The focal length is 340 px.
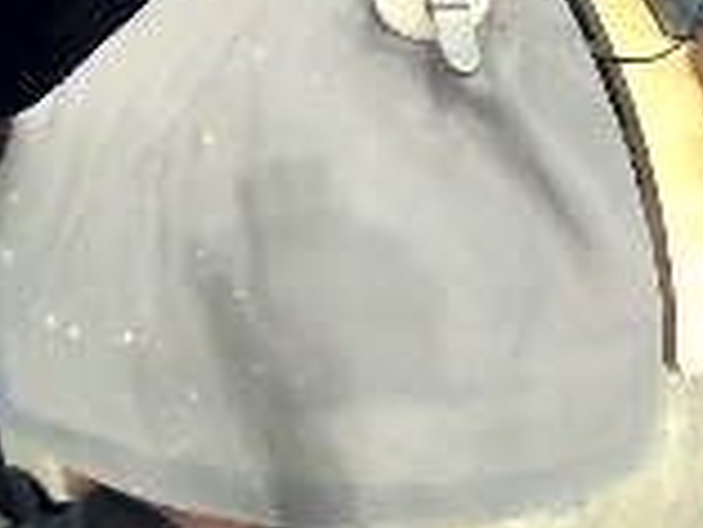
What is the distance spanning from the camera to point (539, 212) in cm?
26.8

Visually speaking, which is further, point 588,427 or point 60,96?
point 60,96

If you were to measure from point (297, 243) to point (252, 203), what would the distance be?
0.054m

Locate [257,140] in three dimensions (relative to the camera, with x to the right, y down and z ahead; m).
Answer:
(-0.086, -0.110, 0.294)

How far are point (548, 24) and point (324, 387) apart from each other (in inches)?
16.69

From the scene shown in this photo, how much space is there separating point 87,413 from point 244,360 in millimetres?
189

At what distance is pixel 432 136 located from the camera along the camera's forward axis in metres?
0.283

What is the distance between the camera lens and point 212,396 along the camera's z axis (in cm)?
27.7

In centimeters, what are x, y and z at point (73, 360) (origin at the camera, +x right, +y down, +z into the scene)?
(-27.8, 10.9, 28.9)

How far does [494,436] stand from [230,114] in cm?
36.7

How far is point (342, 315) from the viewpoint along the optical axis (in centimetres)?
27.4

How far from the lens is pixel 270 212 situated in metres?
0.287

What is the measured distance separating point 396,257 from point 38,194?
0.423 m

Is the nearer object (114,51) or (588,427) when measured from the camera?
(588,427)

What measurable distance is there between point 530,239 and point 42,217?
1.675 feet

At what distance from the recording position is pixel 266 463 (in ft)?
0.884

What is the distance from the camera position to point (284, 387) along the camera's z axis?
274mm

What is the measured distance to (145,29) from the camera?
0.326 meters

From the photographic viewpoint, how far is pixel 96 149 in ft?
1.023

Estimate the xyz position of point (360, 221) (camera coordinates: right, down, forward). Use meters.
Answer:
(0.007, -0.034, 0.281)
